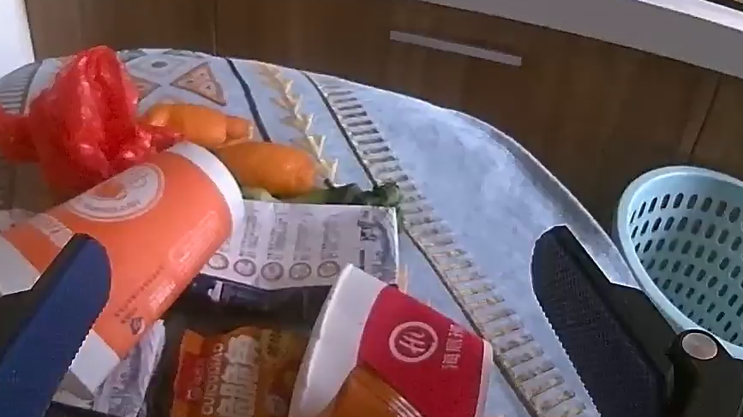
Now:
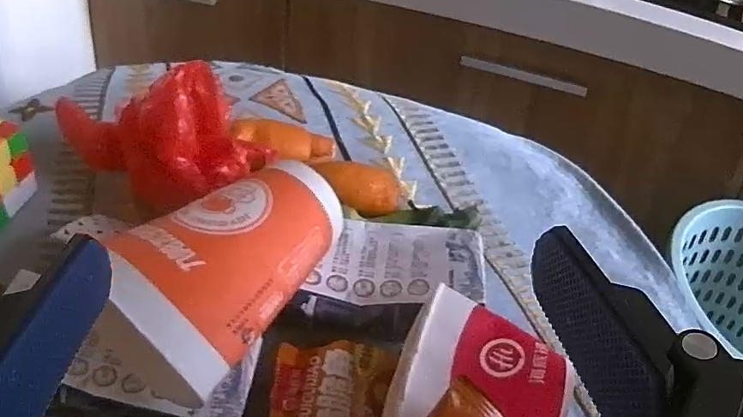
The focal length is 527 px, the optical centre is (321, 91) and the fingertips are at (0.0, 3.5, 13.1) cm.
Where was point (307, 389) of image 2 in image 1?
[210, 377]
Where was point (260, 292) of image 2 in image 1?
[149, 280]
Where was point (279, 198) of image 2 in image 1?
[172, 182]
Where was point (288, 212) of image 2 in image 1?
[180, 197]
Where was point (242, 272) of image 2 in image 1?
[131, 260]
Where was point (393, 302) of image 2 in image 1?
[302, 285]
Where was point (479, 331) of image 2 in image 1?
[388, 314]
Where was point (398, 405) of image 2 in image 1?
[302, 393]
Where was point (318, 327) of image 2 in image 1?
[226, 313]
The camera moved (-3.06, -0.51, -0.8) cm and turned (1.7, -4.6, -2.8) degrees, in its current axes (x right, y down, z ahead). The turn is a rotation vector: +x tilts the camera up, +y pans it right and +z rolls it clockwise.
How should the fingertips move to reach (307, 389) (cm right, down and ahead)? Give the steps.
In image 1: (210, 377)
Lens distortion: too large to triangulate
Estimated depth ≈ 20.2 cm
Right of the camera ≈ -0.6 cm
Down from the camera ≈ 12.9 cm
From the fingertips = (right, down, depth) - fingertips = (-0.6, 12.9, 20.2) - (0.0, 3.5, 13.1) = (-0.6, 9.4, 7.1) cm
Would closing now pinch that exact spot? no
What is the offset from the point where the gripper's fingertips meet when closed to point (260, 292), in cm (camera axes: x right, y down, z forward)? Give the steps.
In image 1: (149, 280)
Lens distortion: too large to triangulate
Estimated depth ≈ 19.4 cm
Right of the camera ≈ -2.4 cm
Down from the camera ≈ 7.8 cm
From the fingertips = (right, down, depth) - fingertips = (-2.4, 7.8, 19.4) - (0.0, 3.5, 13.1) = (-2.4, 4.3, 6.3) cm
Would closing now pinch that exact spot? no
